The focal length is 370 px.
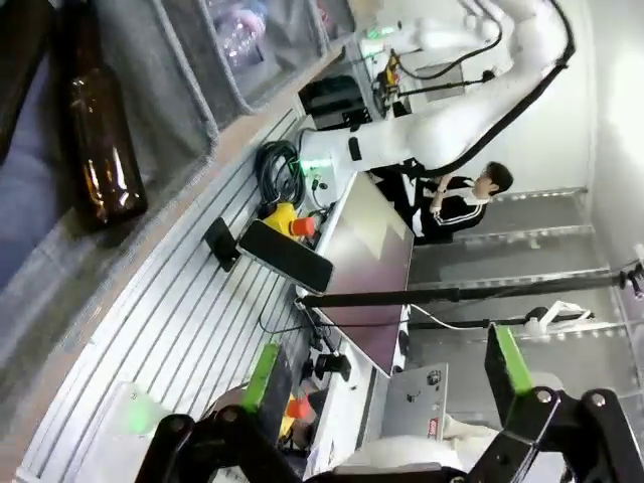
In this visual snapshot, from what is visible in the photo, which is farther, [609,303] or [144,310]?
[609,303]

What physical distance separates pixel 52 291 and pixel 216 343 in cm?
39.2

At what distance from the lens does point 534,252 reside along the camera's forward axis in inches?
115.72

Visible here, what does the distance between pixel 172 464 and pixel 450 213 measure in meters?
2.543

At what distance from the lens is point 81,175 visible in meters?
0.208

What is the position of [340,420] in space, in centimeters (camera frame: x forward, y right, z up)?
(76.6, 4.1, -39.2)

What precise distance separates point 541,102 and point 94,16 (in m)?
3.430

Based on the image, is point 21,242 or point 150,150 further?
point 150,150

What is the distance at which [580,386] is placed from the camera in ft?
6.657

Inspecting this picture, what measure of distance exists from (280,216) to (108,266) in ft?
1.717

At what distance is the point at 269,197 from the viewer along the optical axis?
74.2 centimetres

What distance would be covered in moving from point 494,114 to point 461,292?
0.405 meters

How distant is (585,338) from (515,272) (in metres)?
0.880

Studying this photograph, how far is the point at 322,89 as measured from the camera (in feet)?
7.353

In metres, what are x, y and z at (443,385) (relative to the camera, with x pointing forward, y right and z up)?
(0.951, 0.344, -0.395)

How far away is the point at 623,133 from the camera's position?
6.947ft

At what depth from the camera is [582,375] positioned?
207.2 centimetres

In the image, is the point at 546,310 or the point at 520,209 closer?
the point at 546,310

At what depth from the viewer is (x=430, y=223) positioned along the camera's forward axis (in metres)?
2.530

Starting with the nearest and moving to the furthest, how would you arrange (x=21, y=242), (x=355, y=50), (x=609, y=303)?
1. (x=21, y=242)
2. (x=355, y=50)
3. (x=609, y=303)

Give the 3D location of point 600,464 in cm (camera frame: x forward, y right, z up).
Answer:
(6.1, 7.1, -5.6)

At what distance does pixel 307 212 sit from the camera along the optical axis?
0.898 m

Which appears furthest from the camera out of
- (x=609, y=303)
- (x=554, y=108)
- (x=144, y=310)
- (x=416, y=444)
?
(x=554, y=108)
